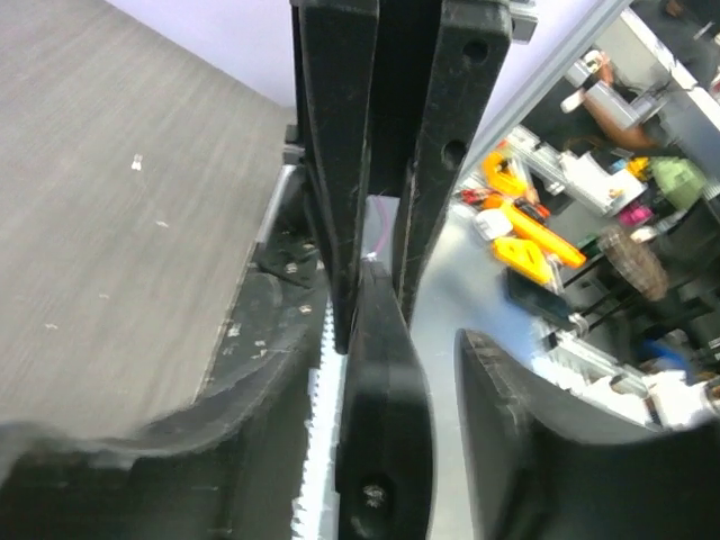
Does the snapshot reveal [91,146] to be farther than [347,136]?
Yes

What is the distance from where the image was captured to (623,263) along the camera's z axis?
175.1 centimetres

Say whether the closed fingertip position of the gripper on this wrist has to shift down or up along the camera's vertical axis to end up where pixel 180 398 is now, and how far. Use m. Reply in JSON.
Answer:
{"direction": "down", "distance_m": 0.092}

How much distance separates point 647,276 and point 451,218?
1.302 m

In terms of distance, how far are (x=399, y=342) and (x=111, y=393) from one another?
377mm

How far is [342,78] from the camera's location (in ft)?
0.480

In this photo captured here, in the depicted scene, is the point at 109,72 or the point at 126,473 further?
the point at 109,72

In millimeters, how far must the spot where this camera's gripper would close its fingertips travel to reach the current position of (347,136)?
63

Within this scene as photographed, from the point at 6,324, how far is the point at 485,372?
16.69 inches

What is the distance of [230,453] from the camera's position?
6.3 centimetres

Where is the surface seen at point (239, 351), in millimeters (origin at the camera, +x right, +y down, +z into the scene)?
(-117, 80, 489)

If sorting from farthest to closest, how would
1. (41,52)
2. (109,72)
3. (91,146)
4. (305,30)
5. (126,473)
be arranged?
(109,72) → (41,52) → (91,146) → (305,30) → (126,473)

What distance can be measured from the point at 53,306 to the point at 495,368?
1.412 ft

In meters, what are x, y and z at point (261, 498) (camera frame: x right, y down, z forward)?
(-0.015, 0.036, 0.077)

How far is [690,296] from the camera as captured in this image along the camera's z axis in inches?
102.36

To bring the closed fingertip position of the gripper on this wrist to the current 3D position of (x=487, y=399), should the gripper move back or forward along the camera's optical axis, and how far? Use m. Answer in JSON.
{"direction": "back", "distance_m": 0.056}

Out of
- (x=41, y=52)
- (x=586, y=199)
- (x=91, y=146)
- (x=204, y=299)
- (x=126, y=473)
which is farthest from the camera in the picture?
(x=586, y=199)

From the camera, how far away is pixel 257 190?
64.8cm

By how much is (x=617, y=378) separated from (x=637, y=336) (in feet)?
7.577

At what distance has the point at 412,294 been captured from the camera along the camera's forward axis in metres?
0.173

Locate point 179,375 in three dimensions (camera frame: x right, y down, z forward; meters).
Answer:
(-0.158, 0.093, 0.444)

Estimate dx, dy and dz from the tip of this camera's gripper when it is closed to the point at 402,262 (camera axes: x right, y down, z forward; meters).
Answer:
(0.005, -0.021, 0.021)

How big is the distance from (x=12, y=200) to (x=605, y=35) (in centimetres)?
89.6

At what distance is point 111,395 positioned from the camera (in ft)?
1.329

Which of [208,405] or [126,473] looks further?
[208,405]

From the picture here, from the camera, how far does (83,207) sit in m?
0.497

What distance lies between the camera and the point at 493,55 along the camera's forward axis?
0.143 meters
